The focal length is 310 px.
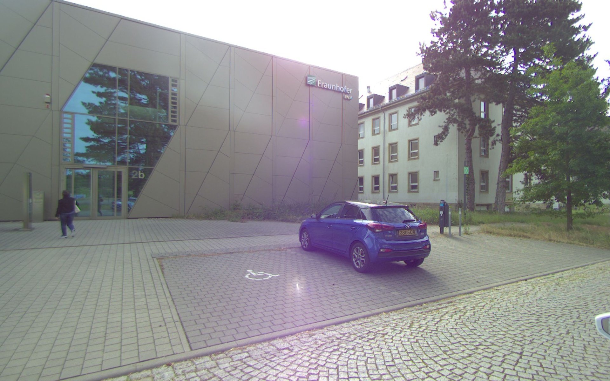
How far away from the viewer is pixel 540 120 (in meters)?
13.9

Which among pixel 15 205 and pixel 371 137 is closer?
pixel 15 205

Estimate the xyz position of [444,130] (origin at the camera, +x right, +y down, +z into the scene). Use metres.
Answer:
(12.49, -5.46, 28.52)

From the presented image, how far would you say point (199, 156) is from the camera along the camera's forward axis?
1770 cm

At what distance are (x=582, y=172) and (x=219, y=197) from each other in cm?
1720

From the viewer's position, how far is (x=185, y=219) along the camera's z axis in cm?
1491

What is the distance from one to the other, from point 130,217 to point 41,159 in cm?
440

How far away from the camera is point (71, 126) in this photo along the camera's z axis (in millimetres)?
14772

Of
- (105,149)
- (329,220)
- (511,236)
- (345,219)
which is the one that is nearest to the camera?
(345,219)

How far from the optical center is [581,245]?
10446mm

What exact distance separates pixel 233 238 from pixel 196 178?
865 cm

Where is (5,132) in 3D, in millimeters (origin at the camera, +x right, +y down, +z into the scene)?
(-13093, -2536, 13592)

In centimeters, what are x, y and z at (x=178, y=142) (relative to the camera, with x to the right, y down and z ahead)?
(-707, -264, 1710)

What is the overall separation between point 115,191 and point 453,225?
17.0 metres

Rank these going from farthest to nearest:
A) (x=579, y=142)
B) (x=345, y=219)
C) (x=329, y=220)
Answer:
(x=579, y=142)
(x=329, y=220)
(x=345, y=219)

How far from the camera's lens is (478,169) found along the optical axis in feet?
102

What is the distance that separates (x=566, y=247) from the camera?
10065 millimetres

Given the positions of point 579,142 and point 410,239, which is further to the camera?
point 579,142

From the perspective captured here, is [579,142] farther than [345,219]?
Yes

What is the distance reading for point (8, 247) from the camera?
7988 mm

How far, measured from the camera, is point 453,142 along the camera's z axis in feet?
96.8

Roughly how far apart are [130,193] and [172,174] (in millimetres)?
2175

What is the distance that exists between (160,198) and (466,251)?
48.1 feet
